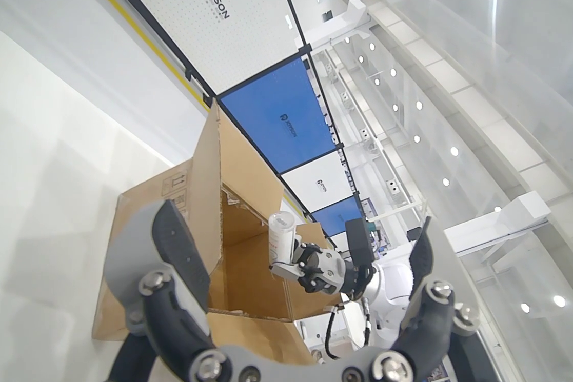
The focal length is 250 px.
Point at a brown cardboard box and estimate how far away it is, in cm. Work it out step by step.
Position in the image: (236, 206)
Endpoints: (164, 172), (306, 317)
Span in the image = sqrt((306 - 164)^2 + (317 - 172)^2) = 203 px
Real span ≈ 39.7 cm
Depth = focal length * real span / span in the image = 250 * 39.7 / 203 = 48.9 cm
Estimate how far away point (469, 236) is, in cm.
532.6
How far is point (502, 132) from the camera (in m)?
4.893
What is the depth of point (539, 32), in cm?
367.0
